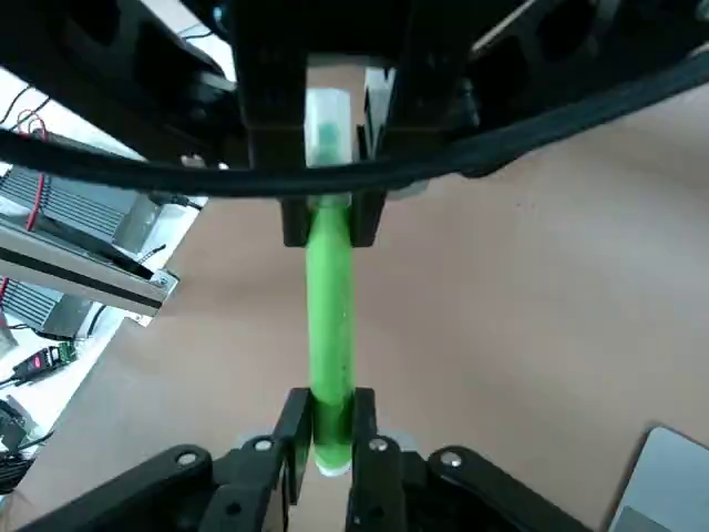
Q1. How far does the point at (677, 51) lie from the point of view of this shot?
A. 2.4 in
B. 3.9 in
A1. B

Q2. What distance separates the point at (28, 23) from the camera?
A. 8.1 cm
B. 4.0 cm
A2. A

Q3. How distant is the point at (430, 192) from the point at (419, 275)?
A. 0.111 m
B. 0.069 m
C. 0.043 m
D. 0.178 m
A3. A

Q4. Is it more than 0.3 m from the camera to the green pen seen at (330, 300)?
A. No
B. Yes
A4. A

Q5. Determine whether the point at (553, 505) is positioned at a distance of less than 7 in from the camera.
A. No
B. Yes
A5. B

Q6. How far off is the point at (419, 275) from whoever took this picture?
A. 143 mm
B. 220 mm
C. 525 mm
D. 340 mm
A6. C

